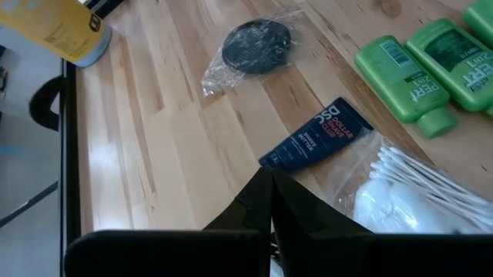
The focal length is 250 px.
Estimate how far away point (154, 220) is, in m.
0.297
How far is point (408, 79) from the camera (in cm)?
19.8
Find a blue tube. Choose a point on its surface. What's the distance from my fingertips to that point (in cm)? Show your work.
Where the fingertips would meet: at (271, 184), depth ≈ 11.0 cm
Blue tube: at (337, 126), depth ≈ 22.8 cm
Forward = object depth − fingertip depth = 22.8 − 11.0 = 11.8 cm
Right of the fingertips ≈ 7.2 cm
Down from the fingertips ≈ -3.2 cm
Total distance = √(forward² + right² + down²) = √(11.8² + 7.2² + (-3.2)²) = 14.2 cm
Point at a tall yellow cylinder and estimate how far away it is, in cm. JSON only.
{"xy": [55, 22], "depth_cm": 41.5}
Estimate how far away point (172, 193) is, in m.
0.299
